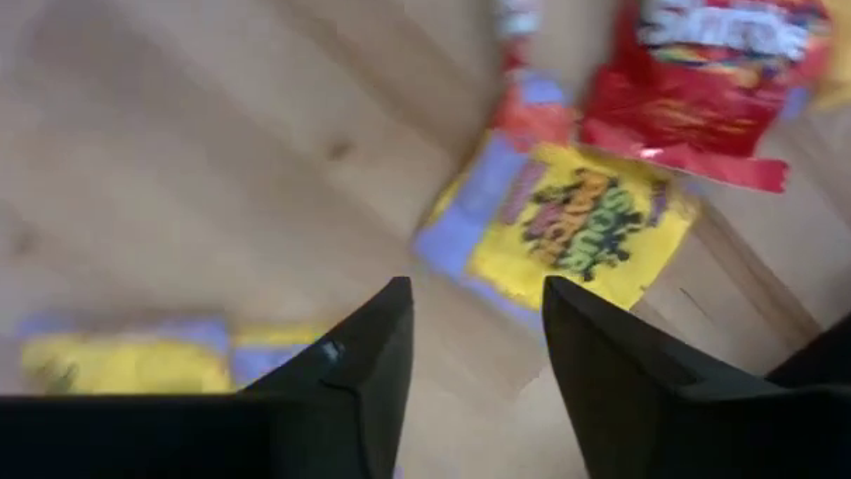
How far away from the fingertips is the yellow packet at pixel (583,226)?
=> About 0.069m from the yellow packet at pixel (583,226).
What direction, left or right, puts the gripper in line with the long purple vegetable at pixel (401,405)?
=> There isn't a long purple vegetable in this view.
